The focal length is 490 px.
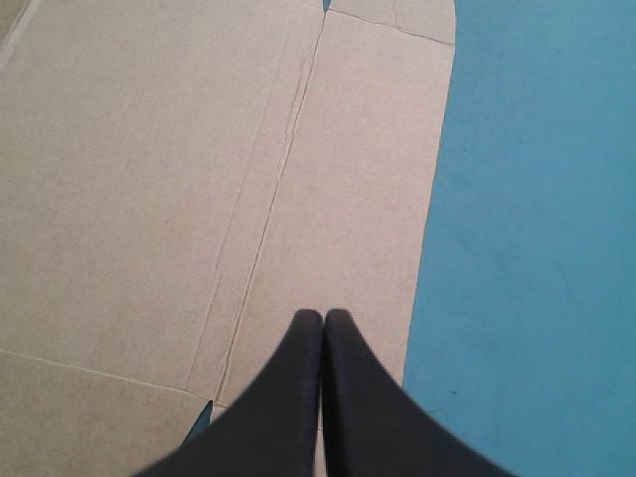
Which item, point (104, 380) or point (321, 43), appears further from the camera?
point (321, 43)

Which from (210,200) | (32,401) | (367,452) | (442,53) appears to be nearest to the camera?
(367,452)

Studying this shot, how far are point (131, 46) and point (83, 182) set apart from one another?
100mm

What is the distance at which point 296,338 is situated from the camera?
0.10 meters

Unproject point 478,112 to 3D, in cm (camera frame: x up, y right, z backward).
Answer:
(7.3, 11.5, -35.2)

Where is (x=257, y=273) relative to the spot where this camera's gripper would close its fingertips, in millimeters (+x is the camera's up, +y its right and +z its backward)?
(-2, -36, -167)

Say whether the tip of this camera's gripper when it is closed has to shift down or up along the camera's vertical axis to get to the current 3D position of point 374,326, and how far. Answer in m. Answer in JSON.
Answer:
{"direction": "down", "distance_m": 0.033}

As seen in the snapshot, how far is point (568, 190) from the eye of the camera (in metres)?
0.34

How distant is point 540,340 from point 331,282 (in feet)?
0.43

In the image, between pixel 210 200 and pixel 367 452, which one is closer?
pixel 367 452

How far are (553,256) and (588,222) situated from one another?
0.131 feet

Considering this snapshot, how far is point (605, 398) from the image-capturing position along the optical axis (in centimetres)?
29.5

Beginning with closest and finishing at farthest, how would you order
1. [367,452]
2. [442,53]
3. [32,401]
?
[367,452]
[32,401]
[442,53]

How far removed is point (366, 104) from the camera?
0.34m

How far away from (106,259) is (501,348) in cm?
23.6

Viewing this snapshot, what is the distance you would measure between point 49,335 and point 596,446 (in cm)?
31.1

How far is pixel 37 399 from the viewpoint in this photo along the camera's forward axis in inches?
9.84

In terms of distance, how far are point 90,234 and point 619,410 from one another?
0.33 m

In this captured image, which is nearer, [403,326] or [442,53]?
[403,326]

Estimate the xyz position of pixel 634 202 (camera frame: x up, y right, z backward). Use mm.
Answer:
(9, 222, -346)

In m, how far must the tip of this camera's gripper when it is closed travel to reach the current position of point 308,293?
0.17

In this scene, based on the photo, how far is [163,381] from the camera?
0.859ft

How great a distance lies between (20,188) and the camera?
0.28m

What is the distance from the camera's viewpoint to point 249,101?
327mm

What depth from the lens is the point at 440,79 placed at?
0.36 meters

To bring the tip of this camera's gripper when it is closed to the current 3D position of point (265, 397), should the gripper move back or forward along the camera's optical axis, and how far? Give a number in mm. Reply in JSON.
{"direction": "back", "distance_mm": 42}

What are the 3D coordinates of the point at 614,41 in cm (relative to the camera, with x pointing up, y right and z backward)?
(13.9, 23.8, -39.5)
